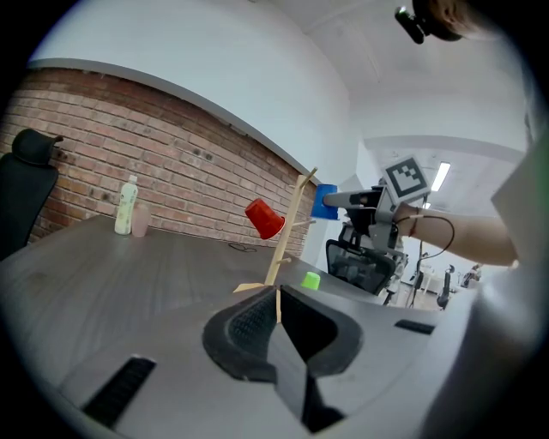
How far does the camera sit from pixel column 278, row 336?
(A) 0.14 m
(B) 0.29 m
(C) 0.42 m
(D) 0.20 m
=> D
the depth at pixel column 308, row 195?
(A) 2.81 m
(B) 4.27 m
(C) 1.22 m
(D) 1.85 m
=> C
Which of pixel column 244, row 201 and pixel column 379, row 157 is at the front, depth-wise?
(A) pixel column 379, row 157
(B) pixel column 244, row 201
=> B
